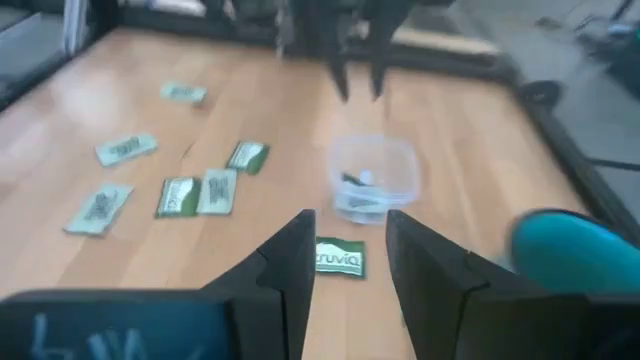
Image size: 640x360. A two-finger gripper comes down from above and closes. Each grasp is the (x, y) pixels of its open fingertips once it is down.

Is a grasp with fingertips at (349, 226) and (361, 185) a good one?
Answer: Yes

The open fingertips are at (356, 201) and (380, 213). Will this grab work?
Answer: No

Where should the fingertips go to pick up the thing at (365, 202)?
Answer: [[334, 193], [402, 223]]

